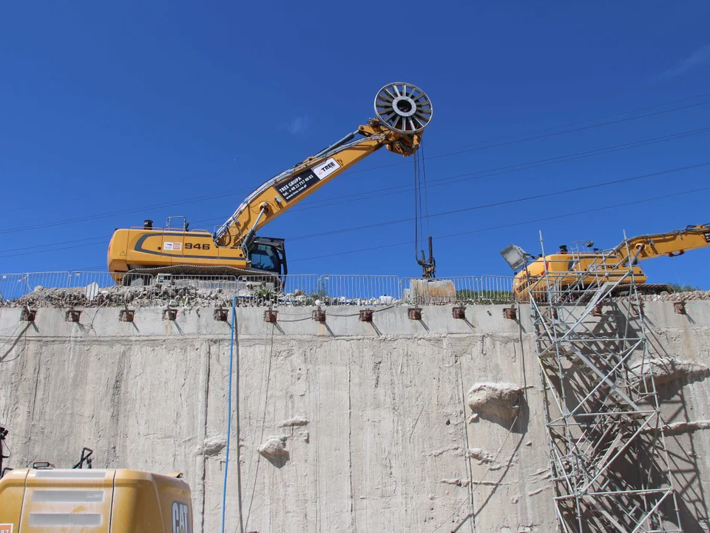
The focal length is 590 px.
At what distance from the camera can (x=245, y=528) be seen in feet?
42.8

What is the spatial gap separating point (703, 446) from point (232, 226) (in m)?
14.1

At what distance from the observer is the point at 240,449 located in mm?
13642

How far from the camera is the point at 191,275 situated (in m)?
17.7

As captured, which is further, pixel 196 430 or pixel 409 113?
pixel 409 113

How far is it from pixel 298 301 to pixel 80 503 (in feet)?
32.8

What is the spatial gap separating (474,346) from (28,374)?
11.0 meters

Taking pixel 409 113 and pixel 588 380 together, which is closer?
pixel 588 380

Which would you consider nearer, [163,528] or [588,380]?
[163,528]

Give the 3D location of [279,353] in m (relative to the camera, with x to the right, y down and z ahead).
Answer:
(-1.87, 2.15, 14.71)

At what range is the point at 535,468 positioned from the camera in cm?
1420

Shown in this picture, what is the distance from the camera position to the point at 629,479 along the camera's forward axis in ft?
46.9

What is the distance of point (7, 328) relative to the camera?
1472 cm

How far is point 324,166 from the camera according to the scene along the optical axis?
19.4 m

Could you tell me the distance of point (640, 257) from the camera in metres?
19.5

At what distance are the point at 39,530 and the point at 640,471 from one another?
43.2ft

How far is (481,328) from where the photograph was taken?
15543mm

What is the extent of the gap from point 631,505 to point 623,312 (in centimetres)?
482

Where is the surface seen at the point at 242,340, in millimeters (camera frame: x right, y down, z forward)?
(-2797, 1852, 14756)

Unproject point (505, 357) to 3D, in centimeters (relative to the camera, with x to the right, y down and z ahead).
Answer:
(382, 232, 1520)

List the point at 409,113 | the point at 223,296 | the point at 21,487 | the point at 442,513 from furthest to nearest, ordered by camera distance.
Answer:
the point at 409,113 > the point at 223,296 > the point at 442,513 > the point at 21,487

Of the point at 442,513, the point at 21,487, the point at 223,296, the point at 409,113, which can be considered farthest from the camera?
the point at 409,113

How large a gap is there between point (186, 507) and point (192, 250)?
10.7 meters
